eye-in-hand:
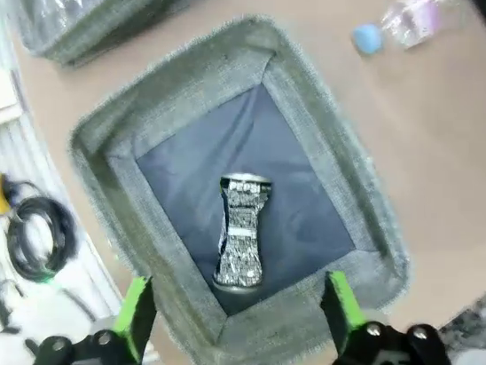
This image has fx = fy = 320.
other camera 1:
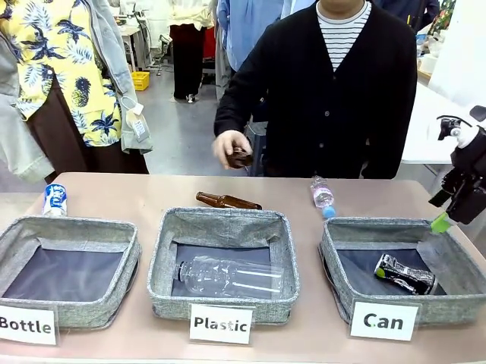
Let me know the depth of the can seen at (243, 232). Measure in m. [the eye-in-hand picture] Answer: Around 0.295 m
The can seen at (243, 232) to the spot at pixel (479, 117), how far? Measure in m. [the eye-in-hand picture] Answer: Around 0.329 m
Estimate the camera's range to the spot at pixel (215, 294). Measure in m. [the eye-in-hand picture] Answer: Around 0.336 m
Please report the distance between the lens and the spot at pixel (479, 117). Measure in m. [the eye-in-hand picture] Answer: Around 0.321 m
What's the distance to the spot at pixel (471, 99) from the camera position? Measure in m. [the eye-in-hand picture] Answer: Around 0.321 m
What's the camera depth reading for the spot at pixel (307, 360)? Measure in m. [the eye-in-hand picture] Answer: Around 0.341 m
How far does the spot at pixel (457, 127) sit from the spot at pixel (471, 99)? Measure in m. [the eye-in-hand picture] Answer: Around 0.047 m
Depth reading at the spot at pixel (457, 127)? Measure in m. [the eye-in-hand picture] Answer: Around 0.323 m
